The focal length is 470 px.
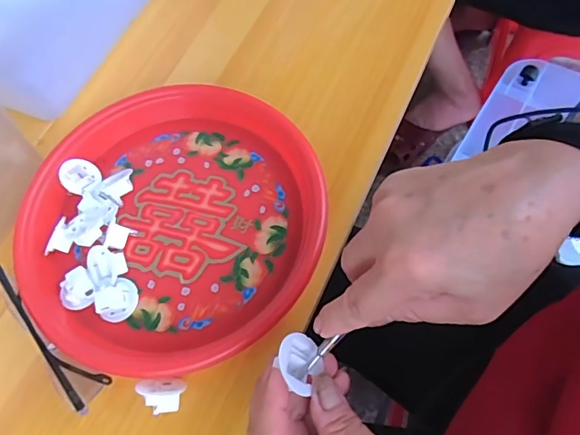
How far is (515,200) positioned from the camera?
0.663ft

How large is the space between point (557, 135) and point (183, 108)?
297 mm

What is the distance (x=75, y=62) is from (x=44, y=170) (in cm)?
21.0

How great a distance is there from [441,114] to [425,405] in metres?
0.662

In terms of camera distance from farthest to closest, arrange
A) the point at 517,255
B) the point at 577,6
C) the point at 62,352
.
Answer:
the point at 577,6 > the point at 62,352 > the point at 517,255

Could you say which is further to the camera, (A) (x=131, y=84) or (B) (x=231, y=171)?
(A) (x=131, y=84)

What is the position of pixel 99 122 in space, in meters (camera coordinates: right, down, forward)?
(-0.164, -0.082, 0.405)

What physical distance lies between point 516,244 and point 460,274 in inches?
1.03

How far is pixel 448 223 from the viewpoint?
0.203m

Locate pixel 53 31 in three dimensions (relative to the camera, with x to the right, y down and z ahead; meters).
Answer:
(-0.264, -0.208, 0.526)

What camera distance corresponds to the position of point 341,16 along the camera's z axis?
48.8 centimetres

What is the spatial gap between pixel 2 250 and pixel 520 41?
2.800 feet

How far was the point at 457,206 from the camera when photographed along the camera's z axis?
0.207m

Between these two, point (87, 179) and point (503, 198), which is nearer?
point (503, 198)

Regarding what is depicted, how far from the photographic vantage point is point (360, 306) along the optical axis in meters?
0.228

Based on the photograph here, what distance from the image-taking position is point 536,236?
199 millimetres

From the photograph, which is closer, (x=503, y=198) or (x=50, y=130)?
(x=503, y=198)

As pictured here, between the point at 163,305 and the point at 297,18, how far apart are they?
31.9cm

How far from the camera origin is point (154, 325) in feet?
1.155

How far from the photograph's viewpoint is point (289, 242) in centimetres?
37.0

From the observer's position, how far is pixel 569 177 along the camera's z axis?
0.207m

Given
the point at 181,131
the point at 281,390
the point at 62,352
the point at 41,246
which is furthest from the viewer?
the point at 181,131

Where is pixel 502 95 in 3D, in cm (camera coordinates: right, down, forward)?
(32.0, -18.4, 72.1)
